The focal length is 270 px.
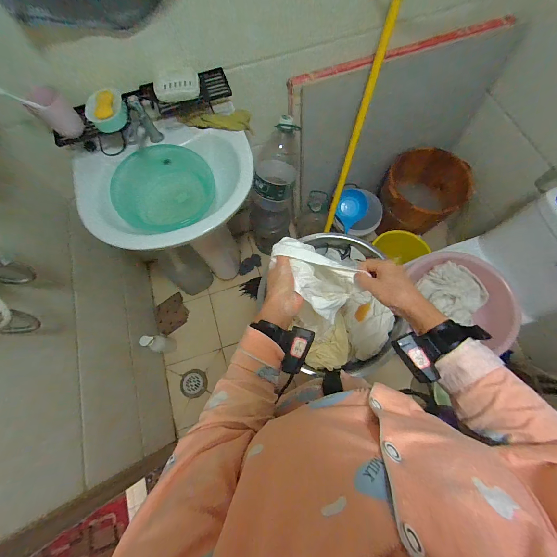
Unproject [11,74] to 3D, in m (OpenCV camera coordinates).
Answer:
(-0.635, -0.484, 0.636)

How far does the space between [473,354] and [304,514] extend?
0.28 meters

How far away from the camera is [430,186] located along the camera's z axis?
145.5cm

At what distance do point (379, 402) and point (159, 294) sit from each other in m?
1.40

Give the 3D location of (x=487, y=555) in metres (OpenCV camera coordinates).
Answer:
(0.134, 0.177, 0.172)

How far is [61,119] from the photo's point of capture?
2.393 ft

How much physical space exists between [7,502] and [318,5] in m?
1.48

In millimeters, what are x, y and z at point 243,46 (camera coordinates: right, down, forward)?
(-108, -708, 818)

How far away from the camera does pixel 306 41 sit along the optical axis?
2.898 feet

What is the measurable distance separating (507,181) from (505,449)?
1420mm

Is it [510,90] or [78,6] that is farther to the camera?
[510,90]

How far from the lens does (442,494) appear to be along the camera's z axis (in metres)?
0.21

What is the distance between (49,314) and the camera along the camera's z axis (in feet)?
2.67

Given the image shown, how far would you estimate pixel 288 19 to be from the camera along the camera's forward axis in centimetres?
82.7

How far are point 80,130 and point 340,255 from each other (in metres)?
0.89

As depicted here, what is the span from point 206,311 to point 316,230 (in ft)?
2.54

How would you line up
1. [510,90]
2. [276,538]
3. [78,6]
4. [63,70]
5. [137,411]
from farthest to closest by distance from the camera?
[510,90] > [137,411] > [63,70] > [78,6] > [276,538]

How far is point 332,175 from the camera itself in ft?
4.14

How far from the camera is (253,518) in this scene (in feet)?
0.64

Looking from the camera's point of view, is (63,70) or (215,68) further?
(215,68)

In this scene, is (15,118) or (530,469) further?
(15,118)

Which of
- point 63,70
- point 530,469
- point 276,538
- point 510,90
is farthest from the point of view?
point 510,90

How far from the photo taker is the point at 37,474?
597mm
